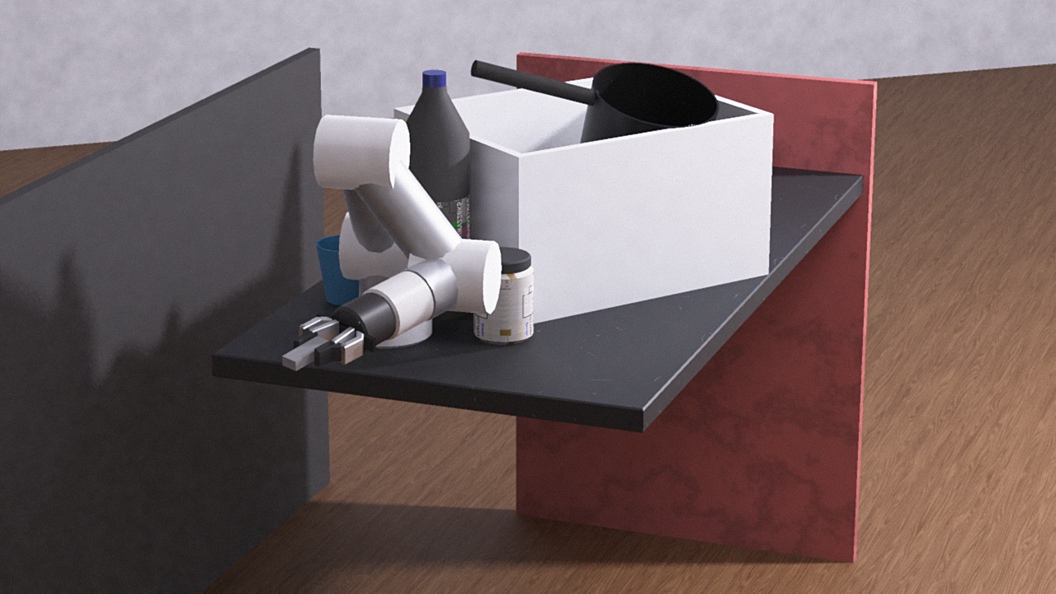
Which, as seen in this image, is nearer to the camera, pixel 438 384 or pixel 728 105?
pixel 438 384

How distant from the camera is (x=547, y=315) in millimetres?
3343

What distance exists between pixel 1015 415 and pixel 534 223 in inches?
71.44

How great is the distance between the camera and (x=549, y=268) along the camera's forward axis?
3325 mm

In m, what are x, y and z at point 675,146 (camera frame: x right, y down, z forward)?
(0.189, -0.193, 3.388)

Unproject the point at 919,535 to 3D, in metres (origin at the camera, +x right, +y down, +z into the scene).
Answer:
(0.639, 0.389, 4.315)

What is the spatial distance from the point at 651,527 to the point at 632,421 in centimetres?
128.9

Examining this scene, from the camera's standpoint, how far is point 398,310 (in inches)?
119.47

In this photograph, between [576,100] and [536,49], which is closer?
[576,100]

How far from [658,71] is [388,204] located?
57.9 cm

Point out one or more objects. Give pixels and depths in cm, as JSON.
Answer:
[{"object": "jar", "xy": [510, 302], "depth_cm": 323.3}]

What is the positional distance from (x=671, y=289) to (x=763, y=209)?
17.3 cm

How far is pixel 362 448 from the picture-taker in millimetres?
4681

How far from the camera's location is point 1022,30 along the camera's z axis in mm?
7523

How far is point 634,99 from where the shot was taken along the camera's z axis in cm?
355.2

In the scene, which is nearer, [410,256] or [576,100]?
[410,256]

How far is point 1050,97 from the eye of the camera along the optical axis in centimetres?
719.4

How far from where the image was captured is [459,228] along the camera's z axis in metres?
3.322
